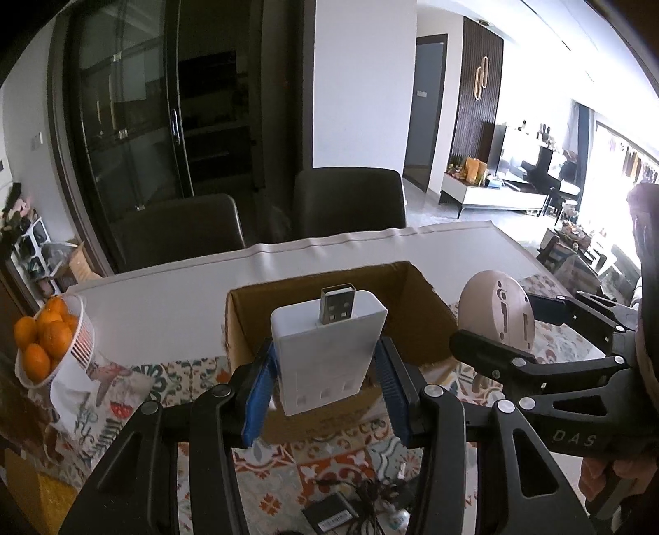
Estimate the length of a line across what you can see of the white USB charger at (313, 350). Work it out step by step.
Actual size: about 4.6 cm
Endpoints: (277, 361), (381, 330)
Apparent size = sqrt((381 - 277)^2 + (361 - 330)^2) = 109 px
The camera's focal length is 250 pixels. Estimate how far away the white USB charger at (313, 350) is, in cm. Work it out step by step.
Distance from the camera = focal length * actual size / apparent size = 250 * 4.6 / 109 = 10.6 cm
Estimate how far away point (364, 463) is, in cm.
26.3
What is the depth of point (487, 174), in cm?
231.7
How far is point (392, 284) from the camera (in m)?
0.340
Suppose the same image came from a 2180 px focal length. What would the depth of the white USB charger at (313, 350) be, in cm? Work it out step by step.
Distance from the camera = focal length * actual size / apparent size = 2180 * 4.6 / 109 = 92.0 cm
